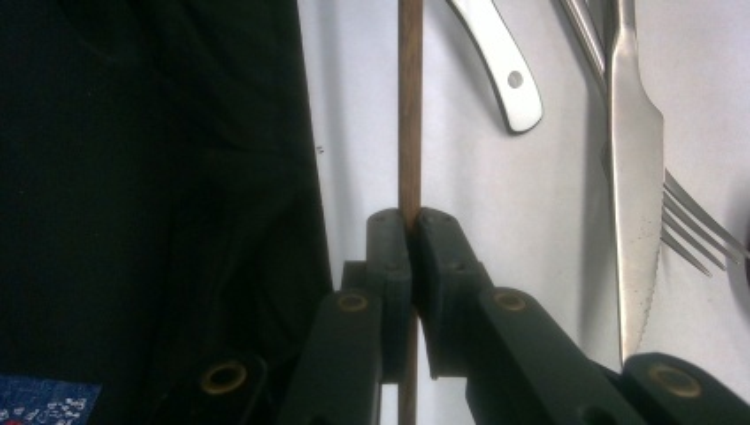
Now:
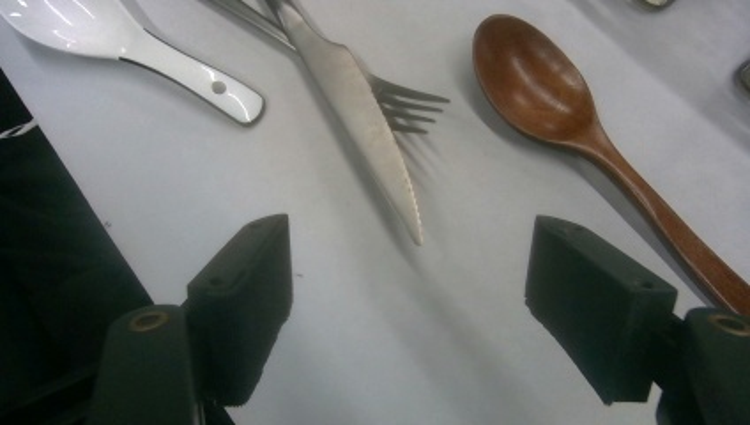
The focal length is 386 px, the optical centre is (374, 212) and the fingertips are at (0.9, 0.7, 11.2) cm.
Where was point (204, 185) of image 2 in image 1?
[436, 168]
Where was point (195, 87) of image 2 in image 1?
[494, 67]
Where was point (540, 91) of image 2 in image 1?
out of view
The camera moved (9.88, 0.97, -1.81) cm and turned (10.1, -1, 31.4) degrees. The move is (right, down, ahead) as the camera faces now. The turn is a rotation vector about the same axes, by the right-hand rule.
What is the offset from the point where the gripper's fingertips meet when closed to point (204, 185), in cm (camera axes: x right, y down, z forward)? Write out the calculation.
In image 1: (436, 168)
Lens distortion: small
Corrected for the turn = (436, 168) rotated by (-10.1, 1, -31.4) degrees = (428, 205)
Parallax in x = 428 − 204 = 224 px
Pixels from centre = 428 − 374 = 54 px
Depth = (focal length × move right − pixels from centre × move ahead) / parallax = (386 × 9.88 − 54 × (-1.81)) / 224 = (3813.68 − (-97.74)) / 224 = 3911.42 / 224 = 17.5 cm
Right of the camera = (x − centre x) × depth / focal length = (204 − 374) × 17.5 / 386 = -7.7 cm
Down from the camera = (y − centre y) × depth / focal length = (185 − 212) × 17.5 / 386 = -1.2 cm
From the fingertips = (right, down, depth) − fingertips = (-7.7, -1.2, 17.5) − (0.9, 0.7, 11.2) = (-8.6, -1.9, 6.3) cm
Would the fingertips close on that exact spot? no
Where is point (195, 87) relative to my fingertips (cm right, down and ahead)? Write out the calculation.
In image 1: (494, 67)
Lens distortion: small
Corrected for the turn = (494, 67) rotated by (-10.1, 1, -31.4) degrees = (423, 97)
Parallax in x = 423 − 195 = 228 px
Pixels from centre = 423 − 374 = 49 px
Depth = (focal length × move right − pixels from centre × move ahead) / parallax = (386 × 9.88 − 49 × (-1.81)) / 228 = (3813.68 − (-88.69)) / 228 = 3902.37 / 228 = 17.1 cm
Right of the camera = (x − centre x) × depth / focal length = (195 − 374) × 17.1 / 386 = -7.9 cm
Down from the camera = (y − centre y) × depth / focal length = (87 − 212) × 17.1 / 386 = -5.5 cm
From the fingertips = (right, down, depth) − fingertips = (-7.9, -5.5, 17.1) − (0.9, 0.7, 11.2) = (-8.8, -6.2, 5.9) cm
Would the fingertips close on that exact spot? no
